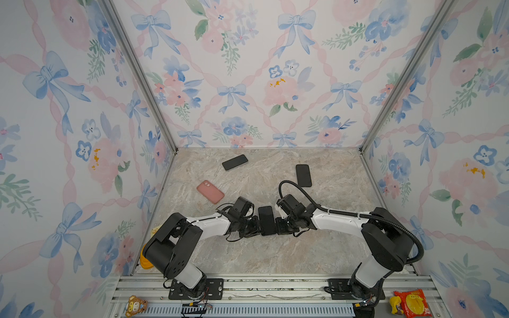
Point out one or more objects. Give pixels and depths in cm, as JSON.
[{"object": "monkey plush toy", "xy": [134, 305], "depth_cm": 69.4}, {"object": "red snack packet", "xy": [414, 304], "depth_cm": 71.5}, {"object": "aluminium rail frame", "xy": [245, 296], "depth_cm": 74.5}, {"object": "yellow toy figure", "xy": [395, 301], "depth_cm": 70.7}]
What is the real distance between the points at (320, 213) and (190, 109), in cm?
84.3
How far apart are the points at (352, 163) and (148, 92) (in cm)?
115.1
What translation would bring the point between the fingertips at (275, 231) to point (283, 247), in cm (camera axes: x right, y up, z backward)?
3.6, -6.2, 2.3
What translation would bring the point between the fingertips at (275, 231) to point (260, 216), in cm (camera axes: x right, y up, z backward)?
-6.5, 5.2, -5.6
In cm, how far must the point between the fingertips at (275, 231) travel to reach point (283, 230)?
10.6
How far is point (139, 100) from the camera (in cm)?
91.9
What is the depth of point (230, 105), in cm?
104.4
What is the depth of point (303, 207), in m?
0.73
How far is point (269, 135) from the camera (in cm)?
119.7
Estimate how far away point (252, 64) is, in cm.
89.3
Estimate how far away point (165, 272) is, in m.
0.44
